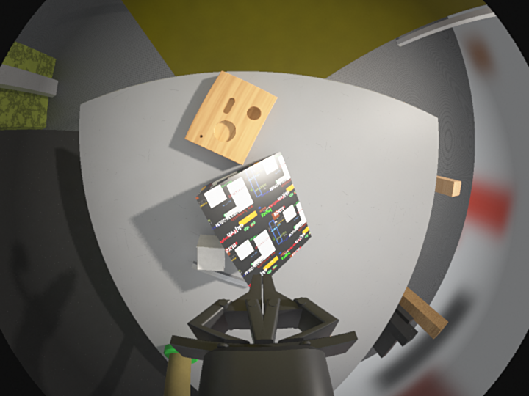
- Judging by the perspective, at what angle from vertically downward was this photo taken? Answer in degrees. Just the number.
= 18
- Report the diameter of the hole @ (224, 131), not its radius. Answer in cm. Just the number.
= 2.8
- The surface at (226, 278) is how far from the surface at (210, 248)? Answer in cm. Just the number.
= 8.3
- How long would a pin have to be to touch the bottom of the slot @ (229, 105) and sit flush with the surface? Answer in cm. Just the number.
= 0.8
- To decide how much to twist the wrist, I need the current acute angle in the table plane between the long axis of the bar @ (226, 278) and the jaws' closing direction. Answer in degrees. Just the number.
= 29
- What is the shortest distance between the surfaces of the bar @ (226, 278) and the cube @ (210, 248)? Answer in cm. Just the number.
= 1.4
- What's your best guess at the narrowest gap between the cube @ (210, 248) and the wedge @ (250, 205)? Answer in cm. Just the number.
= 0.6
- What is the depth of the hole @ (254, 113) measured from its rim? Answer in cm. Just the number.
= 1.3
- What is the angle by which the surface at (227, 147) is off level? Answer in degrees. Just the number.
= 0
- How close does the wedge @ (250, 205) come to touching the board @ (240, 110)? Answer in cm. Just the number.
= 0.5
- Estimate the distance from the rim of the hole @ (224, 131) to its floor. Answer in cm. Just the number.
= 0.5
